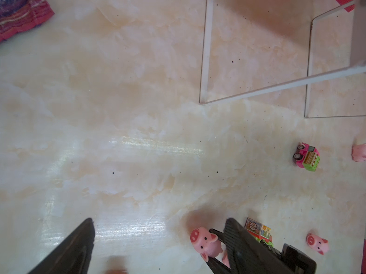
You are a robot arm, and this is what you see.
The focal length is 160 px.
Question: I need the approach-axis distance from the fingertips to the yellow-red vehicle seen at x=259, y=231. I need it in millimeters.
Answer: about 102mm

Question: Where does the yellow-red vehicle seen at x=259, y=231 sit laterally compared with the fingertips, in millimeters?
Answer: right: 168mm

